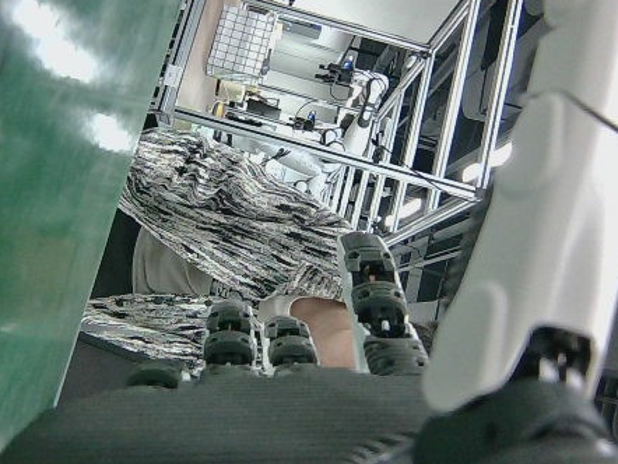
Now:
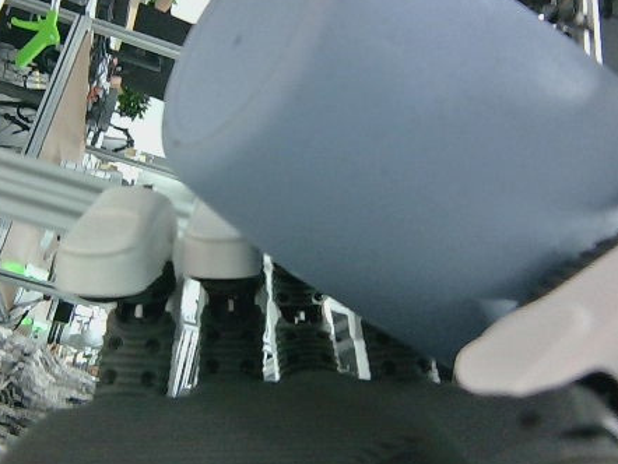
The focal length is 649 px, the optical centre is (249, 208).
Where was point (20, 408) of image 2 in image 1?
[230, 216]
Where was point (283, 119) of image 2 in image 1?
out of view
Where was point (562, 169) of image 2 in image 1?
out of view
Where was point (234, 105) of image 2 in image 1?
out of view
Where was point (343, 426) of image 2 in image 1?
on the gripper
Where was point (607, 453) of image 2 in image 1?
on the gripper
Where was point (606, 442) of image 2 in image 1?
on the gripper
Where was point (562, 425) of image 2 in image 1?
on the gripper
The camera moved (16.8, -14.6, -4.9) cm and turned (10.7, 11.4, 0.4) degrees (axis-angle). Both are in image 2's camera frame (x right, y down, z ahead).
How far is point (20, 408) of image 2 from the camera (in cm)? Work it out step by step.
Same point in image 1: (230, 216)
Lens distortion: small
Corrected for the turn = (230, 216) rotated by (-10.7, -11.4, -0.4) degrees = (97, 342)
Disparity in x = 97 - 20 = 77 px
Pixels from centre = 97 - 249 = -152 px
Depth = (focal length * move right - pixels from centre * move ahead) / disparity = (649 * 16.8 - (-152) * (-4.9)) / 77 = (10903.2 - 744.8) / 77 = 10158.4 / 77 = 131.9 cm
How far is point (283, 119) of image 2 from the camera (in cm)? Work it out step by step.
Same point in image 1: out of view, so can't triangulate
Depth by eye ≈ 12.2 cm
